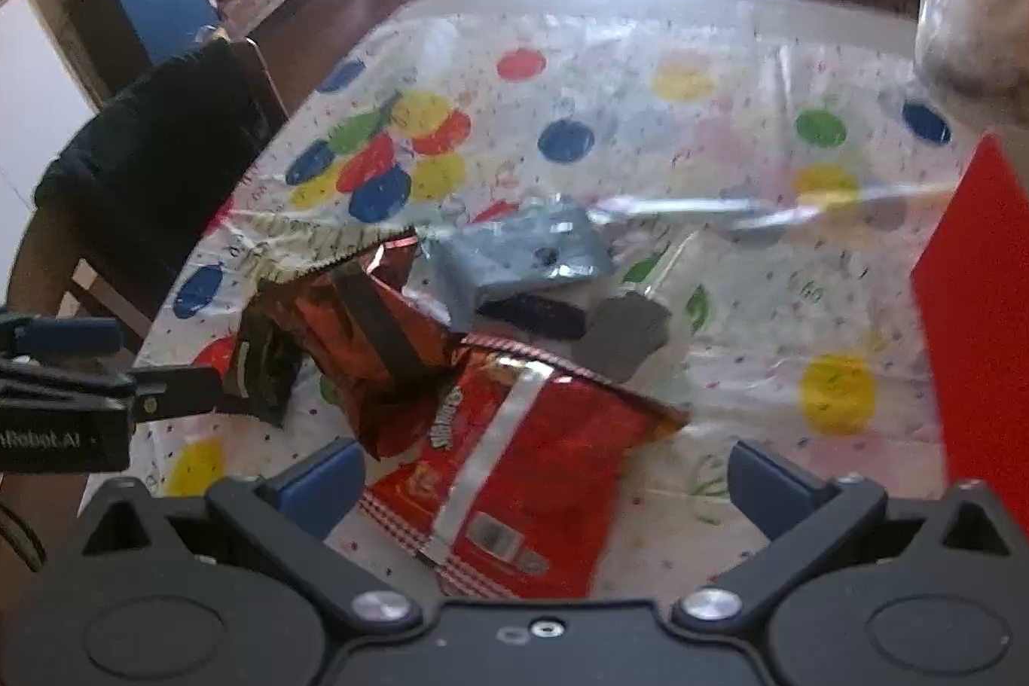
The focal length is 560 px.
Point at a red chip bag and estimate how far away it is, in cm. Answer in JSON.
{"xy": [505, 496], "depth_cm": 20.4}
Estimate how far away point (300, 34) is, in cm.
227.8
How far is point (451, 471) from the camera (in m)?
0.208
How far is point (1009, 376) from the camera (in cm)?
16.6
